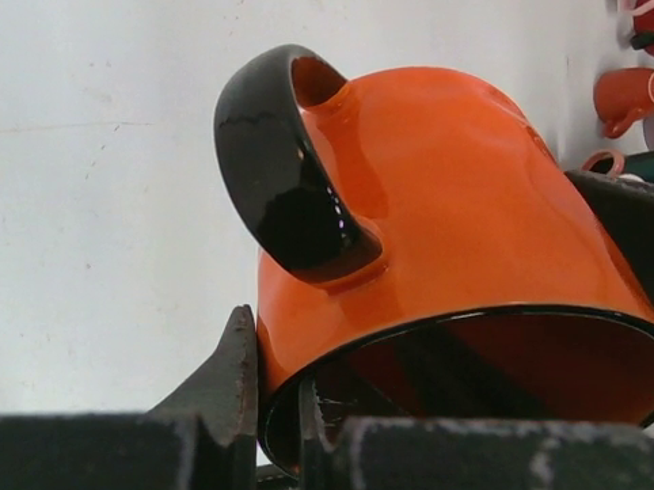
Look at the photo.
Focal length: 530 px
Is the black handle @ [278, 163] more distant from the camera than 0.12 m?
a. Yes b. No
b
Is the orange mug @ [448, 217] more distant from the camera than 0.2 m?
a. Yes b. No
b
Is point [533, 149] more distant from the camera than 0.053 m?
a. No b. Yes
b
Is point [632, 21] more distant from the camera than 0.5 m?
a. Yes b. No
a
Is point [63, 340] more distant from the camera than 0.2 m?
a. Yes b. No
a
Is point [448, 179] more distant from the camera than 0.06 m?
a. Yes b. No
a
